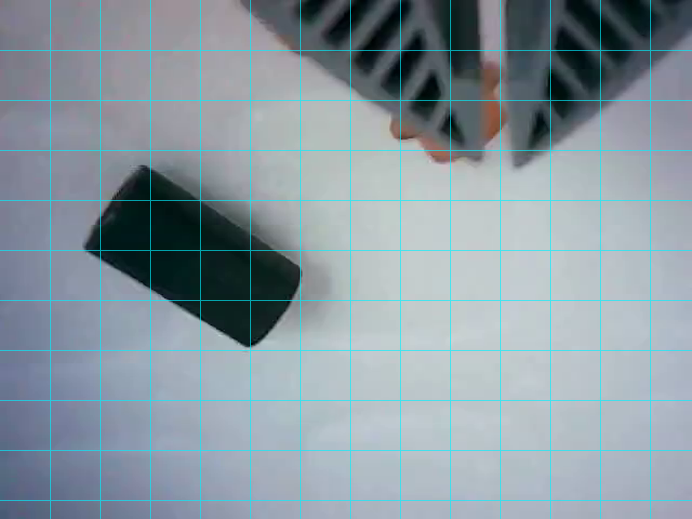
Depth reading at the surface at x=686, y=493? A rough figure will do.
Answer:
In camera coordinates, the surface at x=686, y=493 has a depth of 0.14 m.
